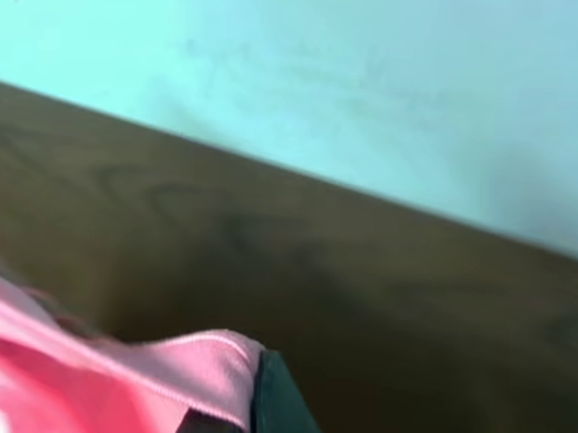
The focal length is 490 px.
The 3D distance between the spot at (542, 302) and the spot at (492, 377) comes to 9.6 centimetres.
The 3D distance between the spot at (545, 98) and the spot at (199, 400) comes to 41.4 centimetres.
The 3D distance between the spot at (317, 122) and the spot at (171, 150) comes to 22.0 centimetres.
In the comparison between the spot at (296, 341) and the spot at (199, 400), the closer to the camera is the spot at (199, 400).
